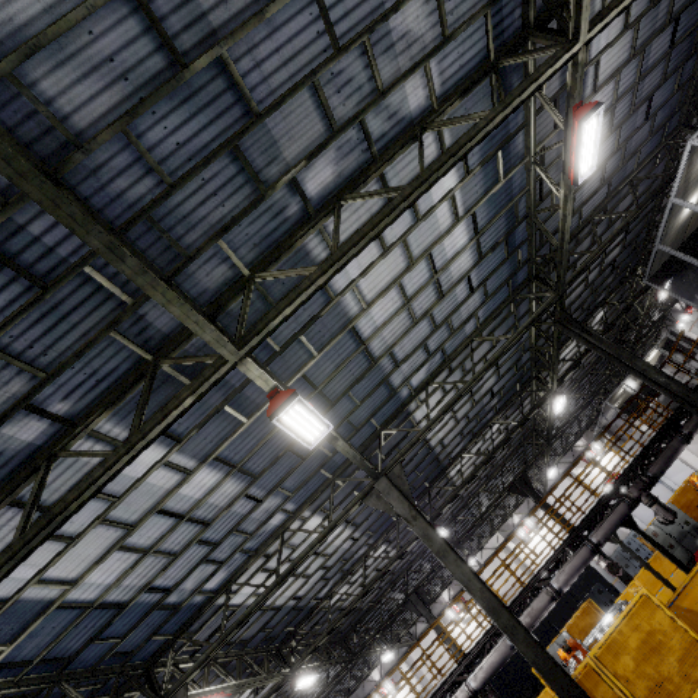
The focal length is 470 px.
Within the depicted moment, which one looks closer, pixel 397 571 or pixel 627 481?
pixel 627 481

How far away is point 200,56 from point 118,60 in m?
0.86

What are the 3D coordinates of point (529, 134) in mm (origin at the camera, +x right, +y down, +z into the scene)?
(3945, -4679, 9747)

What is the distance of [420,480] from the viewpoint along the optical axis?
1897 centimetres

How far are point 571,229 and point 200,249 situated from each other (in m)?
12.3

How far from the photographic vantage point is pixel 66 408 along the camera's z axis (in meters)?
6.79

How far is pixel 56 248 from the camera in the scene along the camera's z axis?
541 centimetres

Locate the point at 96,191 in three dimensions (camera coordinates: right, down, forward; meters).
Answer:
(-2.88, -1.81, 5.30)

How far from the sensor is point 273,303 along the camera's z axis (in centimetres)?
800

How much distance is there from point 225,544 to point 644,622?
9.80 m

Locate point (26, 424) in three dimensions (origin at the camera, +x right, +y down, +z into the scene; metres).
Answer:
(-4.37, 1.01, 6.55)

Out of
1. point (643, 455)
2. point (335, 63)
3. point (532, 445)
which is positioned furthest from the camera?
point (532, 445)

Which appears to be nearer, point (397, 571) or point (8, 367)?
point (8, 367)

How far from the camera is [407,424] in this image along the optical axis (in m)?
14.9

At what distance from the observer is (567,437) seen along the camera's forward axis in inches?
1446

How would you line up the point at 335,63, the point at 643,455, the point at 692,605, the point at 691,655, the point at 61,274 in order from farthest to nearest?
the point at 643,455
the point at 692,605
the point at 691,655
the point at 335,63
the point at 61,274

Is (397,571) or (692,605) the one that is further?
(397,571)

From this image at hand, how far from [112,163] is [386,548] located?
65.0ft

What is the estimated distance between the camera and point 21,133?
15.0 feet

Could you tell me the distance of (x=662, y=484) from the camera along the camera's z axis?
120ft

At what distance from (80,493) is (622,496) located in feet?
54.4

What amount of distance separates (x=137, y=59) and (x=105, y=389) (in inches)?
176

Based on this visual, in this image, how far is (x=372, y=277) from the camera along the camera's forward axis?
30.8 ft
